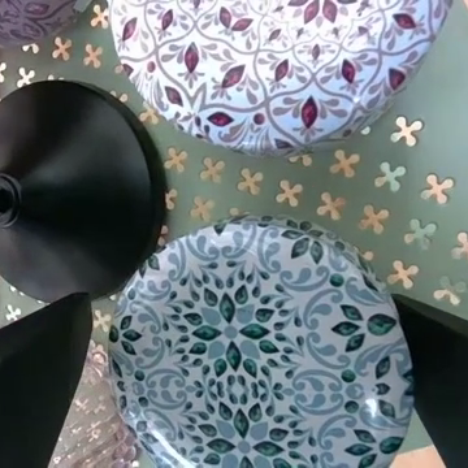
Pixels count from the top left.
[request] Alignment to the maroon-patterned cup at (x=269, y=57), two components please: lateral and vertical. Answer in a sentence.
[reply] Pointing the fingers straight at the maroon-patterned cup at (x=269, y=57) calls for a shift of 0.1 in right and 2.4 in up.
[request] fingertips—the blue-patterned round cup at (x=255, y=343) distance? Answer in a sentence.
[reply] Measured from the fingertips, the blue-patterned round cup at (x=255, y=343) is 1.1 in away.
